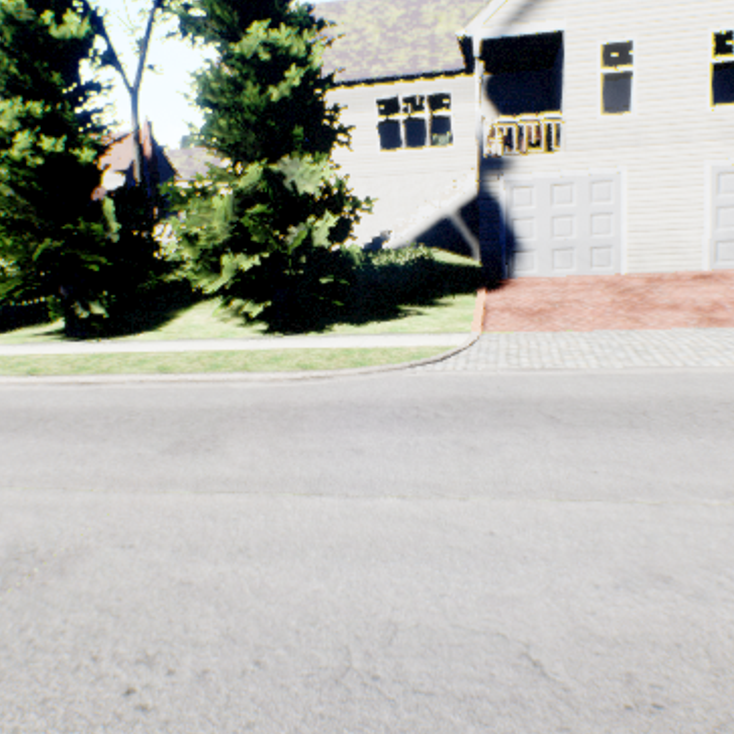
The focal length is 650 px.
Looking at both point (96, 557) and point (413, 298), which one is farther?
point (413, 298)

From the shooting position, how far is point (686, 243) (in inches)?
695

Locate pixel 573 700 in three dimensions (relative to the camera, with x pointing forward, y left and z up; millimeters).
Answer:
(3497, -1095, -1753)

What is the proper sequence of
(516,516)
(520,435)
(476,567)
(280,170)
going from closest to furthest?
(476,567), (516,516), (520,435), (280,170)

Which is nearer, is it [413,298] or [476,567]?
[476,567]

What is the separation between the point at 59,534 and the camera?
19.1 feet

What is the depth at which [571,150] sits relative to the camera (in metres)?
17.7

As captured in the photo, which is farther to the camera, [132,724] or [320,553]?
[320,553]

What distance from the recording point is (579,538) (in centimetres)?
508

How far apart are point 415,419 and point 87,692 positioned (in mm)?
5022

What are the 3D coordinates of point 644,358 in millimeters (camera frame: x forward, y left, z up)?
(10346, -4484, 150)

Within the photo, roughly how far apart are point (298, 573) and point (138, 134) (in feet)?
118

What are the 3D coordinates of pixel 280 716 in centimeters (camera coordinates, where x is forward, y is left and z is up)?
(356, 46, -185)

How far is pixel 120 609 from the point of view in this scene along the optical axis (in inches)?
183

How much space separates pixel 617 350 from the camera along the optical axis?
1094 cm

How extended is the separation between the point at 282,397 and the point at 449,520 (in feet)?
15.6

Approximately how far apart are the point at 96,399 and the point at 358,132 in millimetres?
16592

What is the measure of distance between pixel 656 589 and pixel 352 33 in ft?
84.5

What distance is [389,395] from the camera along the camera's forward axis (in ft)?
30.7

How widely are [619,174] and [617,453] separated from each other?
44.0ft

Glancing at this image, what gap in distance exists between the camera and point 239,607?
4548 millimetres

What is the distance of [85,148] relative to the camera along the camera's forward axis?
14.5m

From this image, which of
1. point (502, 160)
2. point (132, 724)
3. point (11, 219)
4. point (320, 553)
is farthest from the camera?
point (502, 160)
